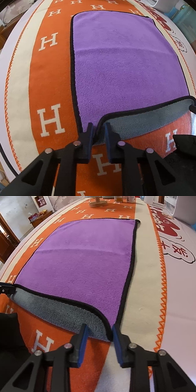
how far away is point (100, 249) from point (24, 307)
(A) 33.7 centimeters
(B) 20.0 centimeters
B
Camera-to-grey underside seen at (60, 308) range?
(A) 22.9 centimeters
(B) 8.7 centimeters
(C) 14.1 centimeters
C
Determine whether point (139, 338) or point (175, 257) is closer to the camera.
(A) point (175, 257)
(B) point (139, 338)
B
What's the range from the camera to the stitched black hem seen at (129, 279)?
(A) 2.3 centimeters
(B) 16.1 centimeters
(C) 8.5 centimeters
(D) 4.4 centimeters
B
I'm trying to figure out if point (100, 249) or point (74, 314) is closer to the camera. Which?
(A) point (74, 314)
(B) point (100, 249)
A
dist the stitched black hem seen at (129, 279) to the grey underside seen at (60, 308)?
(A) 125.1 centimeters
(B) 57.4 centimeters
(C) 26.3 centimeters
(D) 12.1 centimeters
D
